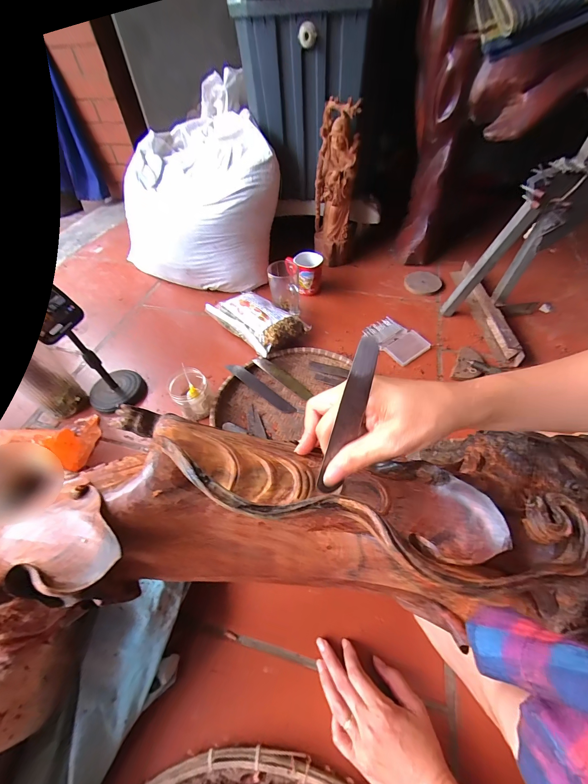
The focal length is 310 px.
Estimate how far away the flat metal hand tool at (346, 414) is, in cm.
24.1
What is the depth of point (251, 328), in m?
0.73
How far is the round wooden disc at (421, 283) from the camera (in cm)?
88.3
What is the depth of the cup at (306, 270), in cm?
86.1
